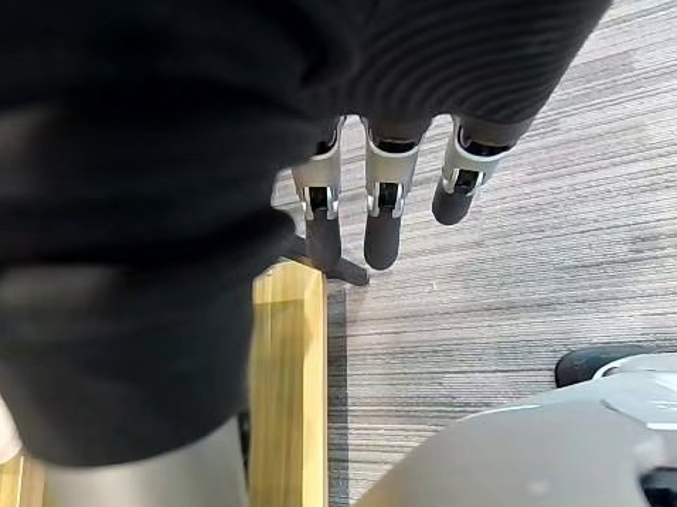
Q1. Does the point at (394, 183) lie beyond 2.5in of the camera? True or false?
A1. true

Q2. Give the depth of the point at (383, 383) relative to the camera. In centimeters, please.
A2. 58.9

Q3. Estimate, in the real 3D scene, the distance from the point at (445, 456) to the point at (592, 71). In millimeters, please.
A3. 587

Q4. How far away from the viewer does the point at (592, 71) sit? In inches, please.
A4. 20.7

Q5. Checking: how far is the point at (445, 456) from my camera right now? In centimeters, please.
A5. 9.9

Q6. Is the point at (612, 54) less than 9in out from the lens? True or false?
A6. false

